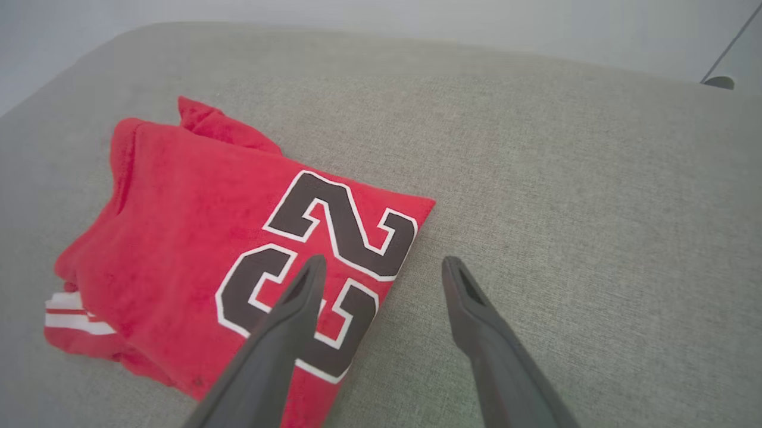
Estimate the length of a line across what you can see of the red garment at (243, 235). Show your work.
True size ≈ 14.0 cm
Edge pixels: (179, 389), (279, 151)
Size in the image = √((279 − 179)² + (389 − 151)²) = 258 px
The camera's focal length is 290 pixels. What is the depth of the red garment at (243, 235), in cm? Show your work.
Distance from the camera = focal length × true size / size in the image = 290 × 14.0 / 258 = 15.7 cm
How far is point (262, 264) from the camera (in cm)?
14.7
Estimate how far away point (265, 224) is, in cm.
15.9
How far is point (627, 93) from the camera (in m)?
0.25
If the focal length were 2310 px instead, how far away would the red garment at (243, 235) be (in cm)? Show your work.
Distance from the camera = focal length × true size / size in the image = 2310 × 14.0 / 258 = 125.3 cm
